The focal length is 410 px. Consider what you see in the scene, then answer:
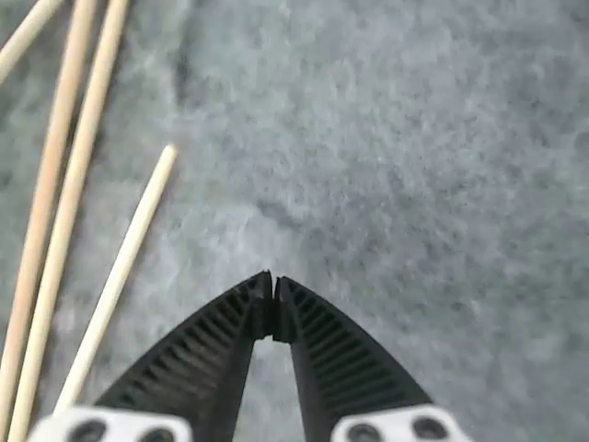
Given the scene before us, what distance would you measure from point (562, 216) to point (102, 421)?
14.3cm

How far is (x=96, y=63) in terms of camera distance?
0.146 m

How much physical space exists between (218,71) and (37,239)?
8.9cm

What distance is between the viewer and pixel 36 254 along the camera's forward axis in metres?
0.152

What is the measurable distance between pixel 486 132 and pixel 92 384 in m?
0.167

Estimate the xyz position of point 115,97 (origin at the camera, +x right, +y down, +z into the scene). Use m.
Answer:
(-0.067, -0.045, 0.149)

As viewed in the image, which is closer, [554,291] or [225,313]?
[225,313]

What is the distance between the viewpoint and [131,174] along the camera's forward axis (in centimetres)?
15.0

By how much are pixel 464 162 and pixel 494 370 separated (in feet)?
0.234

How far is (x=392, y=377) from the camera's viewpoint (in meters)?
0.088

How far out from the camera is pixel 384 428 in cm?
7.5

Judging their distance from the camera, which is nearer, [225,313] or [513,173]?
[225,313]

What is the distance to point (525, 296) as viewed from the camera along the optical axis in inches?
5.53

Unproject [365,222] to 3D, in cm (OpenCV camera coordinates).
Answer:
(2.2, 0.0, 14.4)

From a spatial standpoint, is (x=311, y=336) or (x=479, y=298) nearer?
(x=311, y=336)

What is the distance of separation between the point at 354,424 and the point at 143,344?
4.05 inches

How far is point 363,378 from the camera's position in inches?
3.49

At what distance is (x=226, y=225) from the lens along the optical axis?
0.486 ft

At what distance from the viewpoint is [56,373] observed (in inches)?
6.15

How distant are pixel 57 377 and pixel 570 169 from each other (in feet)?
0.646

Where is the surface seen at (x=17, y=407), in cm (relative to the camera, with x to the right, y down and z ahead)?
(-10.8, 7.0, 15.6)
